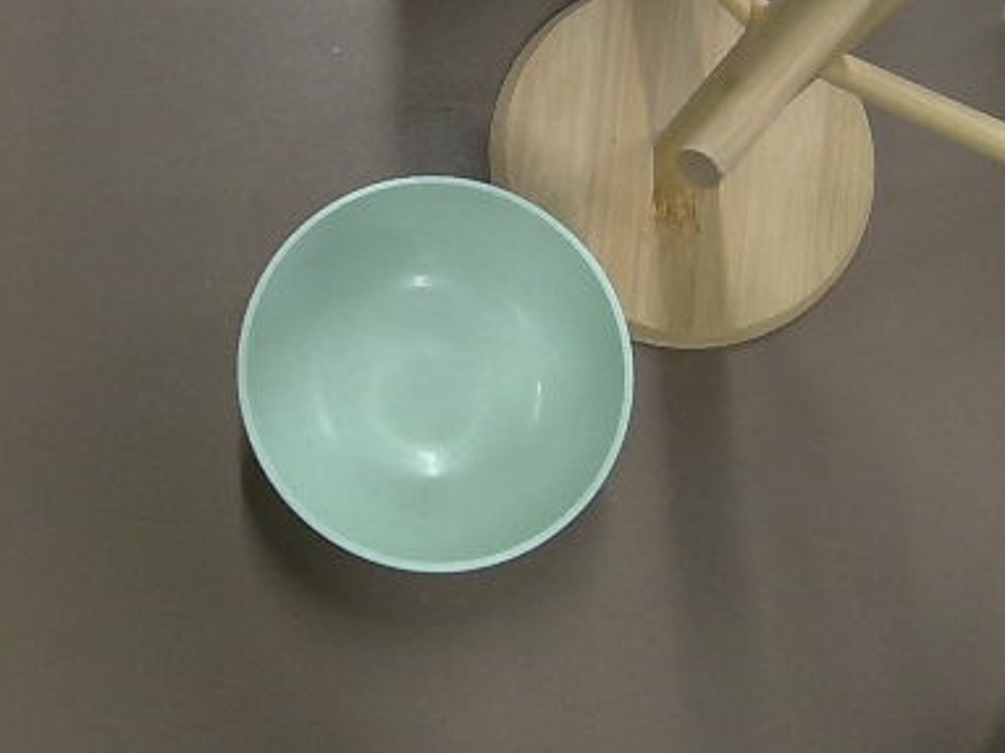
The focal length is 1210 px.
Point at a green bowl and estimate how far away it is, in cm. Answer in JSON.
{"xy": [434, 347], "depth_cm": 46.1}
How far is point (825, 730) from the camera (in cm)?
43.9
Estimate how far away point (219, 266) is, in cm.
48.0
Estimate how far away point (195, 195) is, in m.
0.487
